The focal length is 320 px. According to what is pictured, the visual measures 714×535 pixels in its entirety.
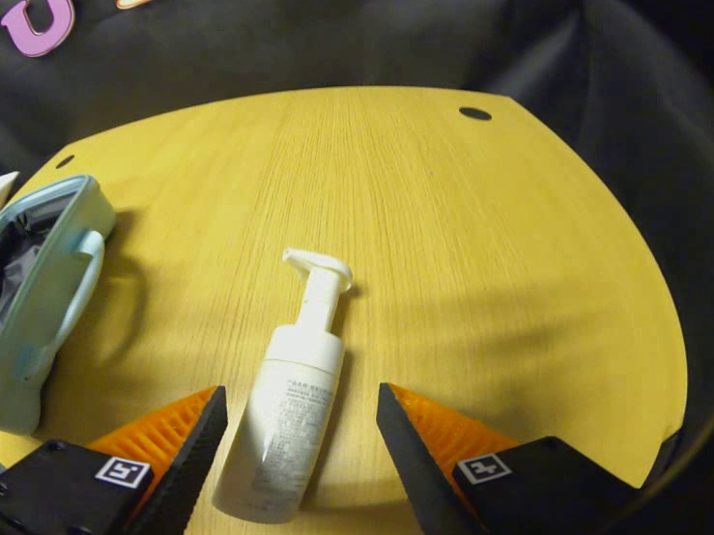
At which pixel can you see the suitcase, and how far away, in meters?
(44, 296), 0.150 meters

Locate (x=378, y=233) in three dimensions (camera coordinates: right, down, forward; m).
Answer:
(0.019, -0.034, 0.272)

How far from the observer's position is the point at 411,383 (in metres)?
0.187

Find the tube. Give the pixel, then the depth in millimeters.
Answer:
[282,433], 127 millimeters

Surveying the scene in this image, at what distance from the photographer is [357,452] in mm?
158

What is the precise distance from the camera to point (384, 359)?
0.199 metres

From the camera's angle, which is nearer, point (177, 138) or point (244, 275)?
point (244, 275)

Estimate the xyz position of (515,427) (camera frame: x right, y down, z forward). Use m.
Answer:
(0.114, 0.119, 0.163)

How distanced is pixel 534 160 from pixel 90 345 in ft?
1.870

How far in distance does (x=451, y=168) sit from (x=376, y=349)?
256 mm

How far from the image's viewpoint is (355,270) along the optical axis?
0.807 feet

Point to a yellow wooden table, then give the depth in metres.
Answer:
[437,230], 0.274 metres

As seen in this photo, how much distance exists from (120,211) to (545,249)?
48.5 cm

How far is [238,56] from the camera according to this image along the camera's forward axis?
1.446 feet

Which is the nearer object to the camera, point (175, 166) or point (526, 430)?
point (526, 430)

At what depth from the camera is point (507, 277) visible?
0.239 m

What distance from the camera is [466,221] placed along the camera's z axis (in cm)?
28.0

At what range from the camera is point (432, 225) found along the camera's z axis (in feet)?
0.910

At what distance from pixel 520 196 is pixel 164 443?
1.239 ft
